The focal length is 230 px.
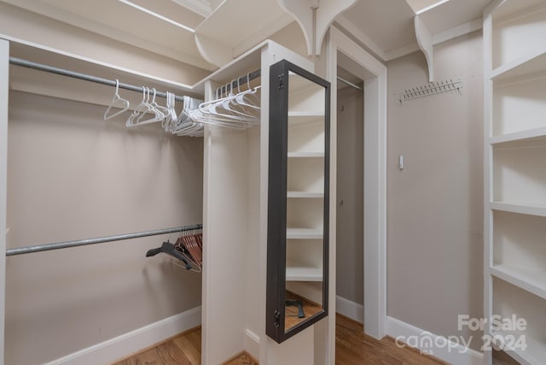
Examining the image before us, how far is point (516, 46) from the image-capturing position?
1.37m

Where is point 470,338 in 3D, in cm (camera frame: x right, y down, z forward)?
(138, 109, 163)

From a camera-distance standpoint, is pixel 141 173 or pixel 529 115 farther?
pixel 141 173

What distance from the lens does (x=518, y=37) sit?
4.48 ft

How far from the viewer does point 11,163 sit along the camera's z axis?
135 cm

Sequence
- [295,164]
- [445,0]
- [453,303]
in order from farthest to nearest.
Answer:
[453,303] > [445,0] > [295,164]

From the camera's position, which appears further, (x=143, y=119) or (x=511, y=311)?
(x=143, y=119)

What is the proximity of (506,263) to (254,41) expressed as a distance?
2133 millimetres

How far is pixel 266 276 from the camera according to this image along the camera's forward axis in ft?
3.69

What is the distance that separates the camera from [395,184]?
2.00 meters

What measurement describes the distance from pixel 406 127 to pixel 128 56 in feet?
7.26

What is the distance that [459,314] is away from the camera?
1673mm

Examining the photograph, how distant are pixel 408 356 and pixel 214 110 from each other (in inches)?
89.0

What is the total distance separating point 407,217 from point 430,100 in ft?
3.10

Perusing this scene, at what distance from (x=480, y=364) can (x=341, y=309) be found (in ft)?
3.60

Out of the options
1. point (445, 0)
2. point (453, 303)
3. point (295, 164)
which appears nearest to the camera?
point (295, 164)

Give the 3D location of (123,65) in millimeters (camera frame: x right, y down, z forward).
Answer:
(-1058, -826, 1640)

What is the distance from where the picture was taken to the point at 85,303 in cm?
159

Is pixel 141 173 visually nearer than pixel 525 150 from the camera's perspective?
No

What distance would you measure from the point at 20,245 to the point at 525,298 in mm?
2945

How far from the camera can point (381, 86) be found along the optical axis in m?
2.01

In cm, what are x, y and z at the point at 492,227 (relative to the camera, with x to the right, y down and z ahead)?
(132, 27, 139)

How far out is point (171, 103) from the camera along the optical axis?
4.88 ft
